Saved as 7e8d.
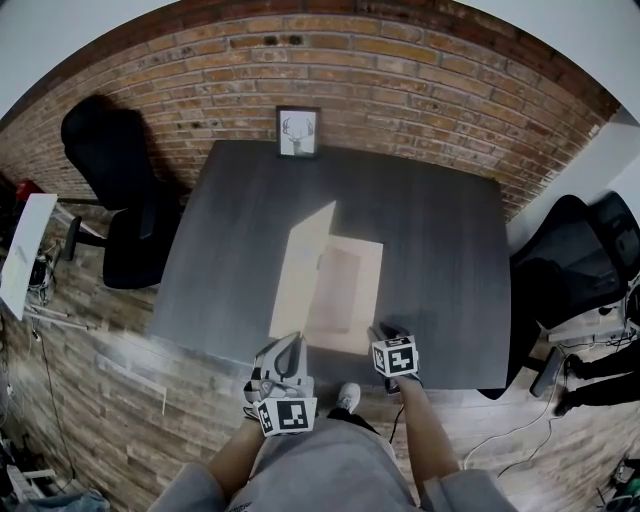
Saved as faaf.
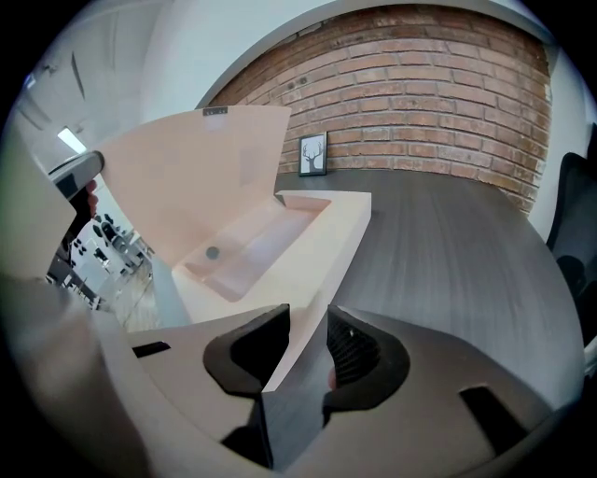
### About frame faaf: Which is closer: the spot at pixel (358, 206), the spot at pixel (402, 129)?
the spot at pixel (358, 206)

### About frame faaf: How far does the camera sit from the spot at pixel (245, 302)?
130 mm

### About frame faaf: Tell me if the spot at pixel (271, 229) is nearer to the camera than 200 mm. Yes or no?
no

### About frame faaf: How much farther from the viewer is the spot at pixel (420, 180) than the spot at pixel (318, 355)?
256 mm

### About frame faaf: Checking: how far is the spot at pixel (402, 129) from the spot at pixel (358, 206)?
480 mm

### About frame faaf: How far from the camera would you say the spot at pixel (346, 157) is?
573 mm

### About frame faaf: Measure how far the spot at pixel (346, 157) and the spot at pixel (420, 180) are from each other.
330 mm

